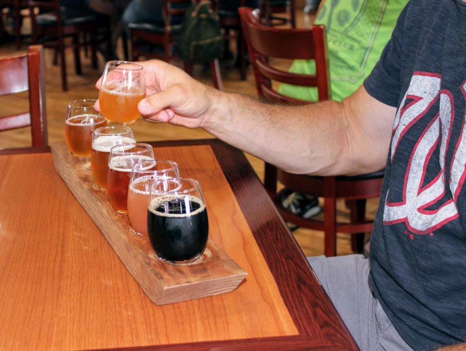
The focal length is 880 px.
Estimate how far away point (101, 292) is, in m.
1.60
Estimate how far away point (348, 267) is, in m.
2.07
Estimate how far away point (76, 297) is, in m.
1.58
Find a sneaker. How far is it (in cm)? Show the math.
Location: (299, 205)
Endpoints: (279, 195), (317, 213)
Size in pixels = sqrt((317 - 279)^2 + (213 - 195)^2) = 42 px
Physical size ≈ 17.3 cm
Distance from the camera = focal length * physical size / size in pixels = 880 * 17.3 / 42 = 362.5 cm
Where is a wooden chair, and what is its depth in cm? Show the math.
Location: (306, 185)
Endpoints: (250, 9), (358, 250)
Size in pixels = sqrt((358 - 250)^2 + (250 - 9)^2) = 264 px
Physical size ≈ 79.3 cm
Distance from the camera = focal length * physical size / size in pixels = 880 * 79.3 / 264 = 264.3 cm
